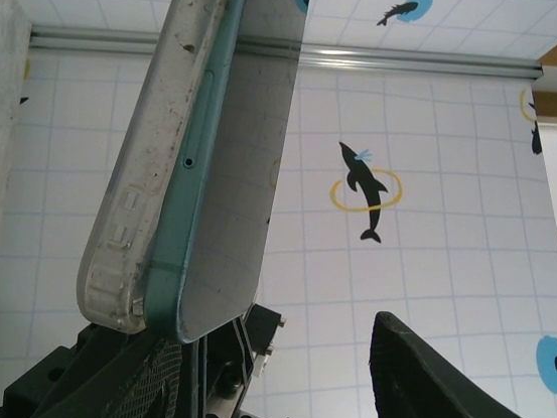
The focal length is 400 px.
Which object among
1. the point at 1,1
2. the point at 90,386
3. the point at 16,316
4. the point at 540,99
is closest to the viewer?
the point at 90,386

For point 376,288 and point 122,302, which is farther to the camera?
point 376,288

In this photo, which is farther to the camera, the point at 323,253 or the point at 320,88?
the point at 320,88

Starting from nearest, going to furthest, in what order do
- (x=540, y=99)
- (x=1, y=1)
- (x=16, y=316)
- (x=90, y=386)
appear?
(x=90, y=386), (x=1, y=1), (x=16, y=316), (x=540, y=99)

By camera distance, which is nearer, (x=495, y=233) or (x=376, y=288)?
(x=376, y=288)

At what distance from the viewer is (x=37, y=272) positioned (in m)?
0.583

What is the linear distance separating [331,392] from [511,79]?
2.303 ft

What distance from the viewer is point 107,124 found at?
65.0 cm

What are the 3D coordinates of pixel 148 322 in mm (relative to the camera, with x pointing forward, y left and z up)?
(72, 24, -21)

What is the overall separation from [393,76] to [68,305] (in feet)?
2.285

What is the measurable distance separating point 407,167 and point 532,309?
33.7 centimetres

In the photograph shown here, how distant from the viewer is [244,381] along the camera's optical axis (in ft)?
0.485

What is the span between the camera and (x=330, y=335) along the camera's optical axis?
2.108ft

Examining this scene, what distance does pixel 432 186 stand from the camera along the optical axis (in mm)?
731

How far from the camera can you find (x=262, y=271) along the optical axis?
645 mm

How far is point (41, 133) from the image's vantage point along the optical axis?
62.8 cm

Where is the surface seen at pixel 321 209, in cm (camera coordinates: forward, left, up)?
(68.5, -7.4, 0.0)

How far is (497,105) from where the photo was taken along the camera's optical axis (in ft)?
2.611

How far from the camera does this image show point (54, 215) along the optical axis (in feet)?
1.985

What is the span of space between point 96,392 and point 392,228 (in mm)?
680

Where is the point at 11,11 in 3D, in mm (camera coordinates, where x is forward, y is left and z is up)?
(534, 375, 277)

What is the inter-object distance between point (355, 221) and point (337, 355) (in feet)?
0.730

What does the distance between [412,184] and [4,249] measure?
680mm
